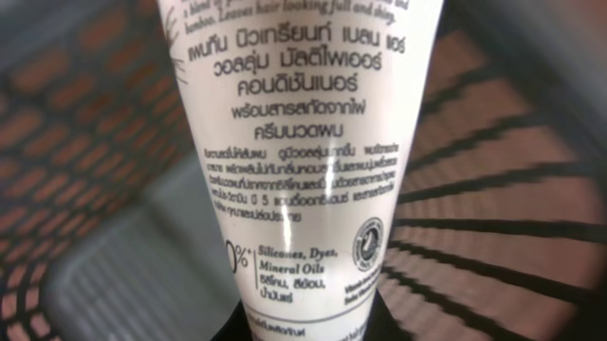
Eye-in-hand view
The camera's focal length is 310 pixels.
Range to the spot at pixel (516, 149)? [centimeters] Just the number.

17.3

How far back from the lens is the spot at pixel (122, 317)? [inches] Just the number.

13.1

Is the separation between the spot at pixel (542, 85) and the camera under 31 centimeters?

Yes.

